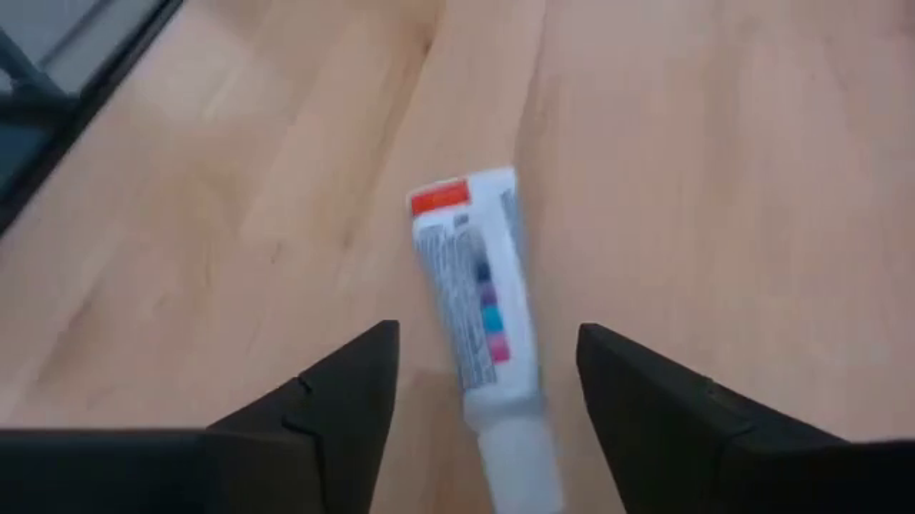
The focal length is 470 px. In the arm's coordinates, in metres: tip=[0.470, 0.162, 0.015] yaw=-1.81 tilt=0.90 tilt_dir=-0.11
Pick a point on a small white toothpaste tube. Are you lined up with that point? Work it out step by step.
Small white toothpaste tube: at (496, 347)
Where the gripper would land if lowered vertically: (500, 345)
Gap right in the picture ≈ -0.001 m
Gap up in the picture ≈ 0.000 m
Picture right, in the arm's axes = (cos(yaw), sin(yaw)) = (cos(-1.81), sin(-1.81)) = (-0.237, -0.972)
Picture up, in the arm's axes = (-sin(yaw), cos(yaw)) = (0.972, -0.237)
Move = gap right × picture right + gap up × picture up = -0.001 × (-0.237, -0.972) + 0.000 × (0.972, -0.237) = (0.000, 0.001) m
Goal = tip + move = (0.470, 0.162) + (0.000, 0.001) = (0.470, 0.163) m
Length of the move = √(0.000² + 0.001²) = 0.001 m
Lined up (within 0.02 m)? 0.001 < 0.02, so yes
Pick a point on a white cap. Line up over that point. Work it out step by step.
White cap: at (516, 441)
Where the gripper would land if lowered vertically: (500, 345)
Gap right in the picture ≈ 0.003 m
Gap up in the picture ≈ -0.019 m
Picture right, in the arm's axes = (cos(yaw), sin(yaw)) = (cos(-1.81), sin(-1.81)) = (-0.237, -0.972)
Picture up, in the arm's axes = (-sin(yaw), cos(yaw)) = (0.972, -0.237)
Move = gap right × picture right + gap up × picture up = 0.003 × (-0.237, -0.972) + (-0.019) × (0.972, -0.237) = (-0.019, 0.002) m
Goal = tip + move = (0.470, 0.162) + (-0.019, 0.002) = (0.451, 0.164) m
Length of the move = √((-0.019)² + 0.002²) = 0.019 m
Lined up to begin with (within 0.02 m)? 0.019 < 0.02, so yes
